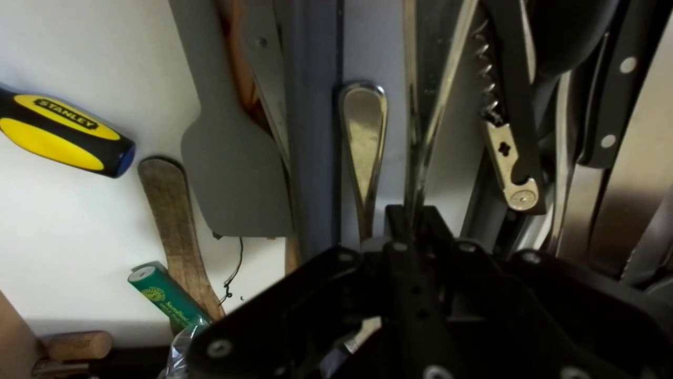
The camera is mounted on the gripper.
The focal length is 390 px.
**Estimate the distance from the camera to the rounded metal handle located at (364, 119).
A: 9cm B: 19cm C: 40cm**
B

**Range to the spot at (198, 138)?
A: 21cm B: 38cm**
A

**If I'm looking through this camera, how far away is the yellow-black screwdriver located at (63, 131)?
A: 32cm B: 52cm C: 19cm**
C

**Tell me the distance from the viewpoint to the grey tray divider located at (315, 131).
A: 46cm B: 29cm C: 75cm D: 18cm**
D

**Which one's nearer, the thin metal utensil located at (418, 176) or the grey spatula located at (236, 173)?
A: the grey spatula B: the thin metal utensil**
B

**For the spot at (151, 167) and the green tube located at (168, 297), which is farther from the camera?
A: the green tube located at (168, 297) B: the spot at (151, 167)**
A

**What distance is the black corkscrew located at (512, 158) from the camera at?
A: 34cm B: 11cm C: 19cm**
C

